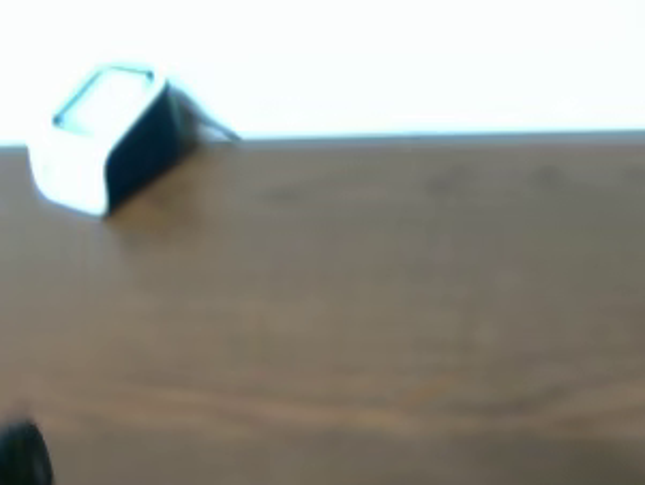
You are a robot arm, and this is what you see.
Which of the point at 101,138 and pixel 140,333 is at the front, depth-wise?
pixel 140,333
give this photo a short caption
boxy device on a wooden surface
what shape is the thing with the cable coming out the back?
it's boxy with rounded corners and a squarish outline on top.
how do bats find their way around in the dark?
most bats use echolocation, making high-pitched sounds and listening for the echoes.
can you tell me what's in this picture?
it's a blurry view of a brown wood-look surface with a white and dark boxy object near its far edge, a very bright white background, and a bit of something black in the bottom left corner.
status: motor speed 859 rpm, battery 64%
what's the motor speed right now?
859 rpm
